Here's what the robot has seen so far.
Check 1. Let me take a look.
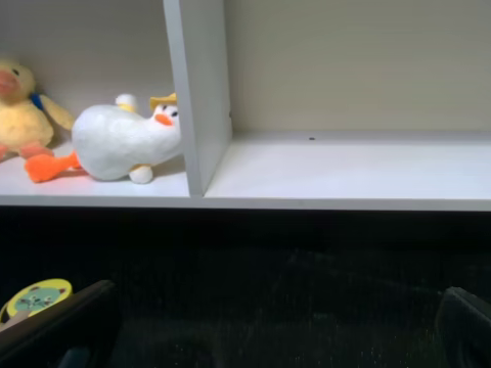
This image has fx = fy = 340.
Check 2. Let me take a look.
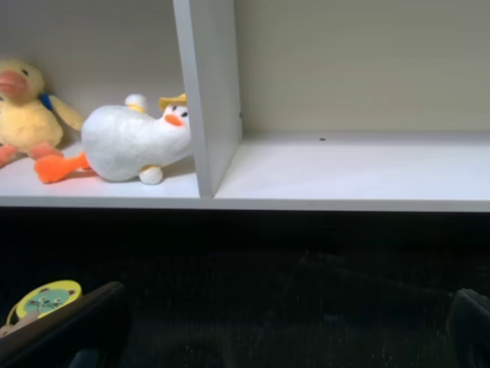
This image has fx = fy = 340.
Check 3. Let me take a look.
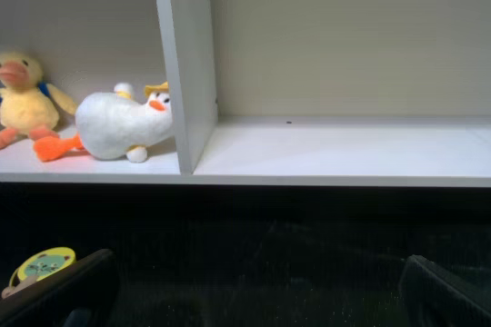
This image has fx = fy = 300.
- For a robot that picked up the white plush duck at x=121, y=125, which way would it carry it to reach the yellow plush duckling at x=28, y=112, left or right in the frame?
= left
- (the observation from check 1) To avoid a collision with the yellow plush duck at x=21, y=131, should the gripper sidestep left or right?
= right
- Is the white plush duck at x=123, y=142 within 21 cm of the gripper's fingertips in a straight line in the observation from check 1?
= No.
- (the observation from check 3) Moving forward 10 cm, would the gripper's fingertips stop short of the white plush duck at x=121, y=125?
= Yes.
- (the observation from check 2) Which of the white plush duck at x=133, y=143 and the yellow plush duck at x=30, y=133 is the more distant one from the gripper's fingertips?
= yellow plush duck
